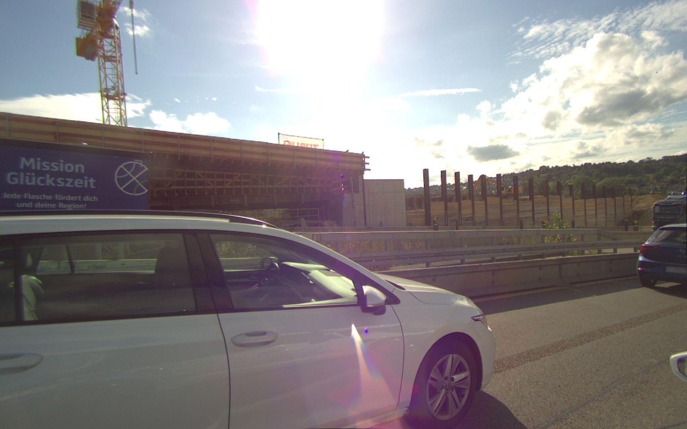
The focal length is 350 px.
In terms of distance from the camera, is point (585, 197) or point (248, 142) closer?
point (248, 142)

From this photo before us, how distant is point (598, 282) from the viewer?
26.5ft

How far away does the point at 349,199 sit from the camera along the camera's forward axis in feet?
90.7

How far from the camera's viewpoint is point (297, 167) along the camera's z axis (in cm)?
2475

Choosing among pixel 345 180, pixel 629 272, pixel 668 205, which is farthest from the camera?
pixel 668 205

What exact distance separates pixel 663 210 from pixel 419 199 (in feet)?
79.3

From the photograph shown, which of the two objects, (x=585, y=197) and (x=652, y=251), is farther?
(x=585, y=197)

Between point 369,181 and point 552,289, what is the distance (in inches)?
885

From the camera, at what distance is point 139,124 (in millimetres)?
19299

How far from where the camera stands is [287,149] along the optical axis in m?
24.1

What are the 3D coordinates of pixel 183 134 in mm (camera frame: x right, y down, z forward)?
(-9416, -4604, 20438)

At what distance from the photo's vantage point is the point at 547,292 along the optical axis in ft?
22.5

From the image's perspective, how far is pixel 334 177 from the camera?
29.9m

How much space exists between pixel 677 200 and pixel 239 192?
4148cm

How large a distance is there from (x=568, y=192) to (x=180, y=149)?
45.6 m

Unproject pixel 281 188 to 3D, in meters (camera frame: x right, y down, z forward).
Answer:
(-4.80, -2.05, 26.11)

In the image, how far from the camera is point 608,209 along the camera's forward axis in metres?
51.9

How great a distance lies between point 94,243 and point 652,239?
9545 mm

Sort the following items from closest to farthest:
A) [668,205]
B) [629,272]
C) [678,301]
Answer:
[678,301], [629,272], [668,205]

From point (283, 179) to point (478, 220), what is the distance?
781 inches

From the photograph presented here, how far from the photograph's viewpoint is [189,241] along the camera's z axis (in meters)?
1.82

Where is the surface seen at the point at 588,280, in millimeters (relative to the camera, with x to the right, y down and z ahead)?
(5651, 1417, 8230)

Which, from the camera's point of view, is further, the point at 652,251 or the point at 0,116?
the point at 0,116
